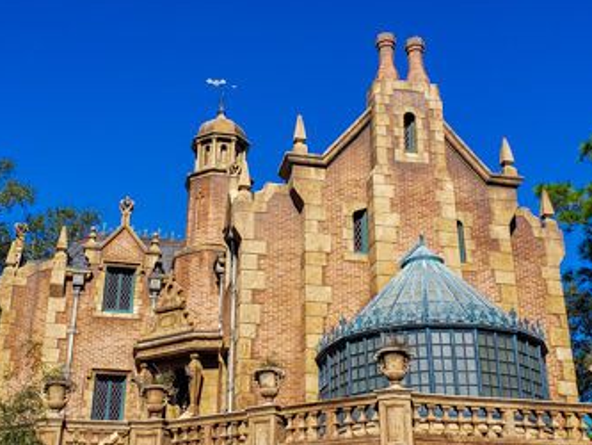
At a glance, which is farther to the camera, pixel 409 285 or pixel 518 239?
pixel 518 239

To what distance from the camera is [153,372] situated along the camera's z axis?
26.5 metres

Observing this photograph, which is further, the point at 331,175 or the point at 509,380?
the point at 331,175

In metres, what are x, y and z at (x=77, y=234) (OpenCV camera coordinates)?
(-10.38, 0.55, 40.63)

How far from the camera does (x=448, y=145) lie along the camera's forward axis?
2550 cm

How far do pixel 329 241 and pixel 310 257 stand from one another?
0.79 meters

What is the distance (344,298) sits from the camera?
21.8 metres

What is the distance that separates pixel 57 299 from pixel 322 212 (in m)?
9.90

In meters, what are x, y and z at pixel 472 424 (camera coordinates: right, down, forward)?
(2.84, 3.27, 14.22)

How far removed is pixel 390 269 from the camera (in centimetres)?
2196

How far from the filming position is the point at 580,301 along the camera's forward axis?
37.0m

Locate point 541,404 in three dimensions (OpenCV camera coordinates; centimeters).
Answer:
(402, 300, 1451)

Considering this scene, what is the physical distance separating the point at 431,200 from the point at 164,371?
955cm

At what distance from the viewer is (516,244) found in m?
24.5

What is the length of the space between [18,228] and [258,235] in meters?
11.1

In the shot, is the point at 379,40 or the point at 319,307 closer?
the point at 319,307

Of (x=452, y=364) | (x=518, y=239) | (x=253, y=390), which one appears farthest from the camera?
(x=518, y=239)

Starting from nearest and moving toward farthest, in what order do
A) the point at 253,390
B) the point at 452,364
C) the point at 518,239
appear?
the point at 452,364, the point at 253,390, the point at 518,239

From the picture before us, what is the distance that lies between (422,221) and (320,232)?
8.98 feet

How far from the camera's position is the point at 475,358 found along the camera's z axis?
56.1 ft

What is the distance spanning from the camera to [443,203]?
23.6 m

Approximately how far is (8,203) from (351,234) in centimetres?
1514

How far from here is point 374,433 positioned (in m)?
14.0
